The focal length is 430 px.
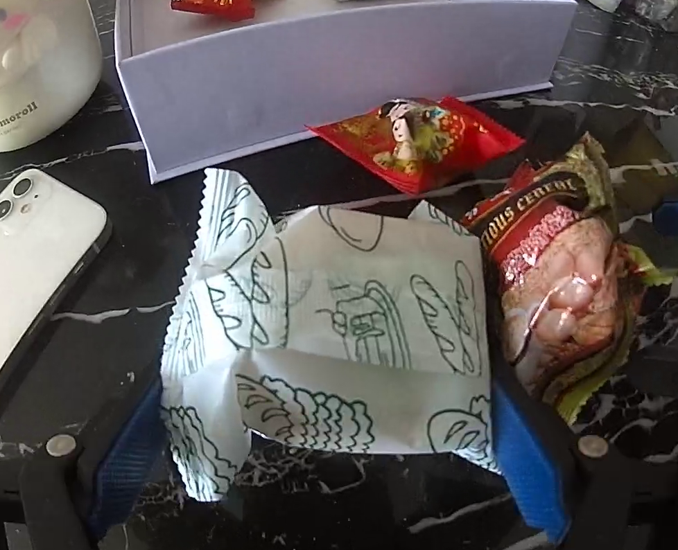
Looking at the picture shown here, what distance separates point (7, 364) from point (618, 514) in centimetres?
17.8

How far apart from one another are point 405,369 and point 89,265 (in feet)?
0.412

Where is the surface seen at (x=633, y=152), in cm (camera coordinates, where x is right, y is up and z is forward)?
(16.9, 6.5, 19.3)

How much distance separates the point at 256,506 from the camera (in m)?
0.110

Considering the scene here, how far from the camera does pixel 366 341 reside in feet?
0.290

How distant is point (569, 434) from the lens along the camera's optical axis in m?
0.077

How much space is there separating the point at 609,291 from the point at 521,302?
0.077 ft

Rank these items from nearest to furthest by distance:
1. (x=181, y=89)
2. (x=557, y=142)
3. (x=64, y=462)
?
(x=64, y=462), (x=181, y=89), (x=557, y=142)

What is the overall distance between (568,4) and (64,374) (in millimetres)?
278

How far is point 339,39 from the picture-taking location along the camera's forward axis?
0.142m

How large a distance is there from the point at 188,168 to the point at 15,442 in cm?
13.0

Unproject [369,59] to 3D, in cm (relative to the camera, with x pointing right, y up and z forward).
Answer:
(1.3, 8.6, 15.6)

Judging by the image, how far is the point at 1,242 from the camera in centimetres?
13.8

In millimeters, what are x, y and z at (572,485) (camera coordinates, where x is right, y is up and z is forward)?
(45, -41, 65)

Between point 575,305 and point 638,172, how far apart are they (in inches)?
6.03

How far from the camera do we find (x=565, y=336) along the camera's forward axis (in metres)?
0.096

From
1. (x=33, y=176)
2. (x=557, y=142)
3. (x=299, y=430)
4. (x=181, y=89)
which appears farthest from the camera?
(x=557, y=142)

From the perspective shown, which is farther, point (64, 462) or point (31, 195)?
point (31, 195)

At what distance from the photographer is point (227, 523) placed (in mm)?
107

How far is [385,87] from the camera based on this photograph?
0.567ft

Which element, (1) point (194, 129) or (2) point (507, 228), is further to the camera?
(1) point (194, 129)

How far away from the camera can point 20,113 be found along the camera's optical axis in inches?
5.77

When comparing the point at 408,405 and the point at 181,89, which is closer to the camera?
the point at 408,405
